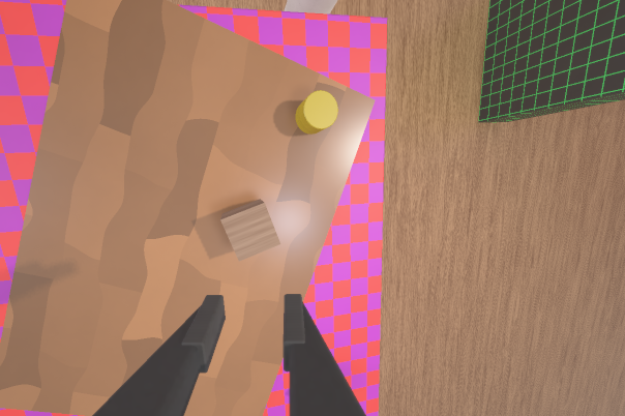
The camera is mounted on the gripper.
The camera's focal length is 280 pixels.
**Question:** How far off is the cylinder at (317, 112) from the fingertips in each gripper direction?
**Answer:** 43 millimeters right, 86 millimeters up, 215 millimeters forward

**Question:** Which is closer to the manipulator's fingertips, the surface at (202, 394) or the block at (249, 229)?
**Answer:** the block at (249, 229)

**Question:** How far am I from the surface at (324, 178), measured at the fingertips?
**Answer:** 256 millimeters

